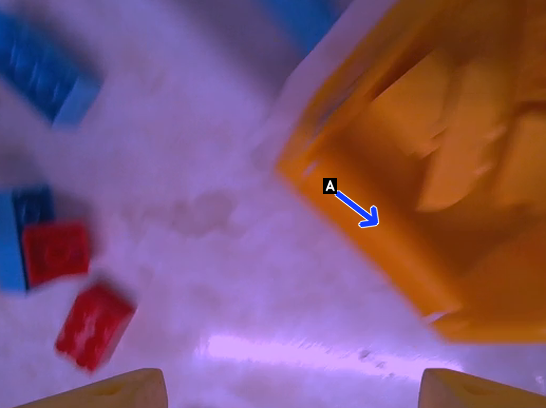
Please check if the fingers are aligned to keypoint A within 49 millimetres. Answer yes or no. yes
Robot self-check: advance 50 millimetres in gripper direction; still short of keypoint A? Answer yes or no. yes
